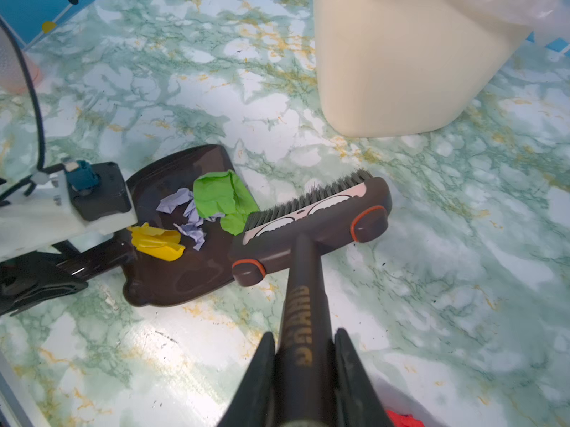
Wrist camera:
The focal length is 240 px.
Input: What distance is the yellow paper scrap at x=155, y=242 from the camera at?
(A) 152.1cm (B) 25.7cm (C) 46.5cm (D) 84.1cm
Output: B
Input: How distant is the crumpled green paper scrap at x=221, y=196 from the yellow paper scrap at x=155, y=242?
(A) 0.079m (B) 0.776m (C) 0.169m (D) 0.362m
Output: A
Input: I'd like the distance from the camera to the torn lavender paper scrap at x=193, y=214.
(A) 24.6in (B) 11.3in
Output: B
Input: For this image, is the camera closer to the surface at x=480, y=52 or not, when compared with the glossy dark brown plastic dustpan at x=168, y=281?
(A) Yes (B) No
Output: A
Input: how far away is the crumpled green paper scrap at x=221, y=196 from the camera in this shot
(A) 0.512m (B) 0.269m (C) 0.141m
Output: B
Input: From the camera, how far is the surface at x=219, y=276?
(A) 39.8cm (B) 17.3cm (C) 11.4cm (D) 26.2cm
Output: D
